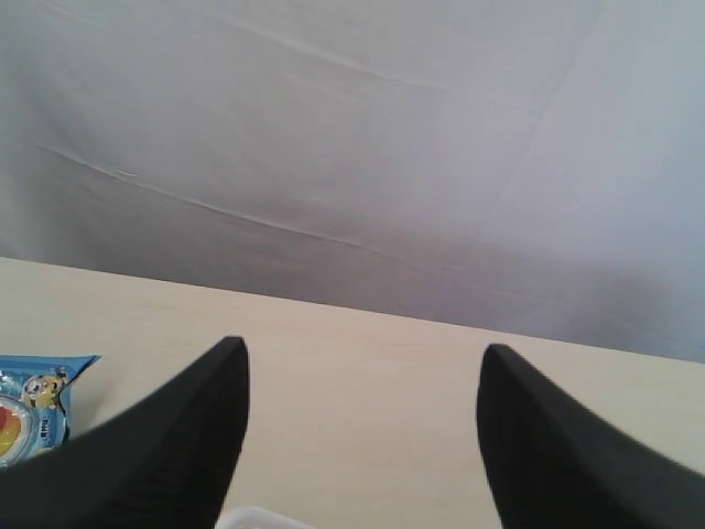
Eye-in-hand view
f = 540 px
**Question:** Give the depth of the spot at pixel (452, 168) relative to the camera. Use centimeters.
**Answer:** around 80.4 cm

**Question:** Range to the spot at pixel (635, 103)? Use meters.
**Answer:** around 0.726 m

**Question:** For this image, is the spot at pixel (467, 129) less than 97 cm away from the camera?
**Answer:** yes

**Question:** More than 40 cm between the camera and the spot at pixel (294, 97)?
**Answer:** yes

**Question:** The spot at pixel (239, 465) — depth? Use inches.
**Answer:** around 16.6 in

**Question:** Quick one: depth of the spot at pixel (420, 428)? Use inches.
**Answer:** around 19.0 in

